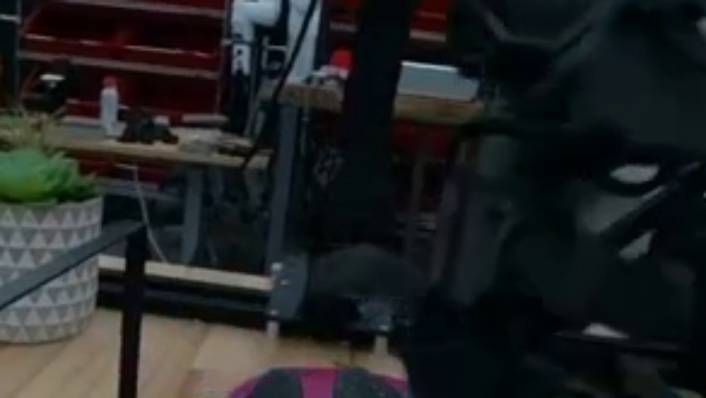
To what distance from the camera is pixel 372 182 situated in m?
0.720

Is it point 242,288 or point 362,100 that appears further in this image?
point 242,288

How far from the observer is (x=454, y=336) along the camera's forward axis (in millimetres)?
361

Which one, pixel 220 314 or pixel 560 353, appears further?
pixel 220 314

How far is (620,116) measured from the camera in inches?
12.95

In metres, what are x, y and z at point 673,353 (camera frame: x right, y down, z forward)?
(0.327, 0.161, 0.833)

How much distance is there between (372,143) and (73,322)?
32.5 cm

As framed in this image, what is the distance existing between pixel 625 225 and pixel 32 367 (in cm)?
60.6

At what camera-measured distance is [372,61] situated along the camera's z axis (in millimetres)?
684

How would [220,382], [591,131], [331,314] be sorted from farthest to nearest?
1. [331,314]
2. [220,382]
3. [591,131]

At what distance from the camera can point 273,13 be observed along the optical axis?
3057 mm

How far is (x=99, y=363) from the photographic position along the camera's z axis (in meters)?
0.658

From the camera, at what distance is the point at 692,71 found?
34.4cm

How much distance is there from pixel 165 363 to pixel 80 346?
8.5 cm

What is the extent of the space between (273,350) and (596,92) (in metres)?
0.495

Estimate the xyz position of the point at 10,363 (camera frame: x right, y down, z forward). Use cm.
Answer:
(-29.2, 13.9, 62.8)

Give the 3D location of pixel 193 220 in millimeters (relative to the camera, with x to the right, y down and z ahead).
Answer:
(-698, 95, 3362)

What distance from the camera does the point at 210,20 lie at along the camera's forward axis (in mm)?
4147

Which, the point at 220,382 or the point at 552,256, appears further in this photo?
the point at 220,382

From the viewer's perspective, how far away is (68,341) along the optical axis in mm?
697

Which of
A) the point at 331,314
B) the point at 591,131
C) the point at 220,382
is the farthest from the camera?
the point at 331,314

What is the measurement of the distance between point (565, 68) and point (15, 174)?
510 mm

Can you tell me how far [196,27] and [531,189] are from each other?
3.971 metres
